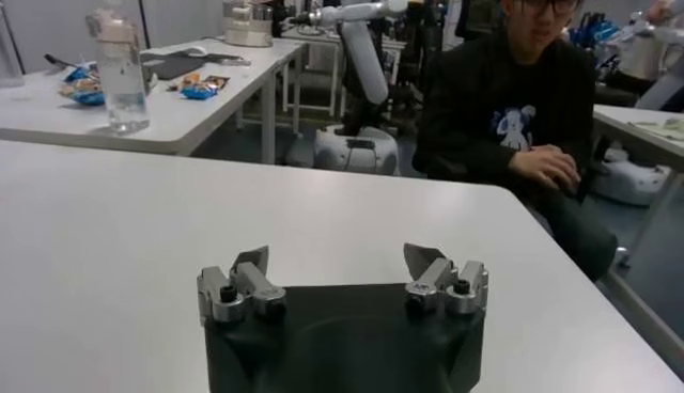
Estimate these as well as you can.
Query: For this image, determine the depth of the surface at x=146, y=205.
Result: 448 millimeters
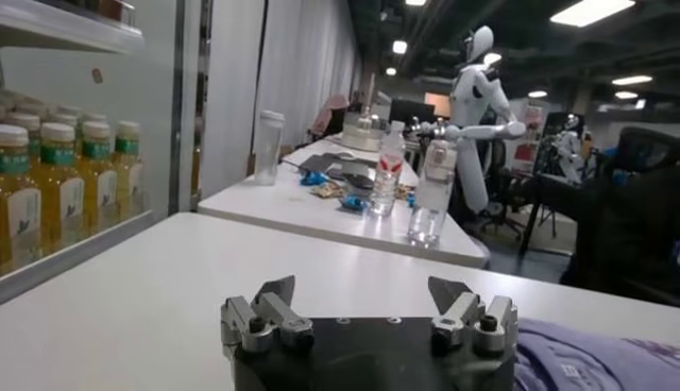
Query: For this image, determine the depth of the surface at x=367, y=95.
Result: 6347 millimeters
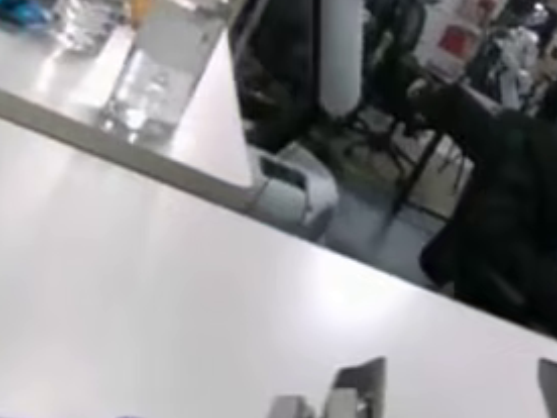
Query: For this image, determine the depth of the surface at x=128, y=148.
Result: 632 millimeters
